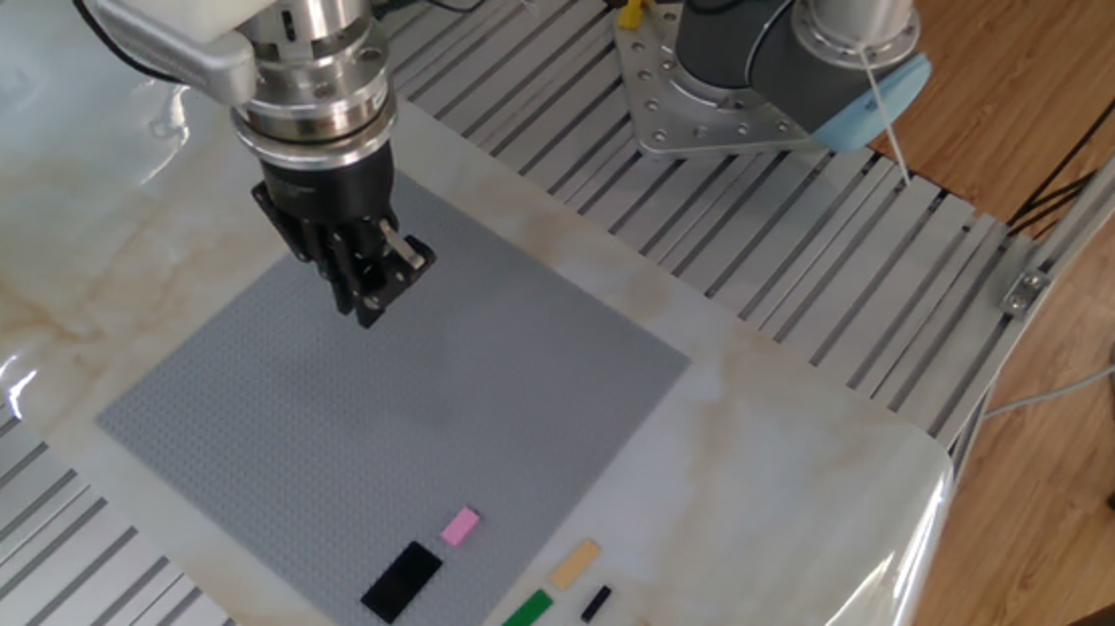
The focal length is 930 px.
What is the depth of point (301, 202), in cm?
51.9
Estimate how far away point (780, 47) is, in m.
0.890
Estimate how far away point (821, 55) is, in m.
0.838
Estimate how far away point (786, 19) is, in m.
0.887
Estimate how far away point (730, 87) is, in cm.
99.3
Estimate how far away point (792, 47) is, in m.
0.867
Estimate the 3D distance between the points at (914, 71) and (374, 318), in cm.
55.0
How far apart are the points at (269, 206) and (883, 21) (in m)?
0.538
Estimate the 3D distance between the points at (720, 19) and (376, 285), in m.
0.521
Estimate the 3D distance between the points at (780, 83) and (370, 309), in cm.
50.2
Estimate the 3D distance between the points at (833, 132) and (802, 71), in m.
0.064
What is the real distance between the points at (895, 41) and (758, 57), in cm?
13.7
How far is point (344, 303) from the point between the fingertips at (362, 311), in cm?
1.5
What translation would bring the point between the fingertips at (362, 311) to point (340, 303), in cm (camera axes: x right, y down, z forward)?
-1.3, -0.5, -1.3
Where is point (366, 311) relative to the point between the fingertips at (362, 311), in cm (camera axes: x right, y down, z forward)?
0.7, 0.1, -2.3
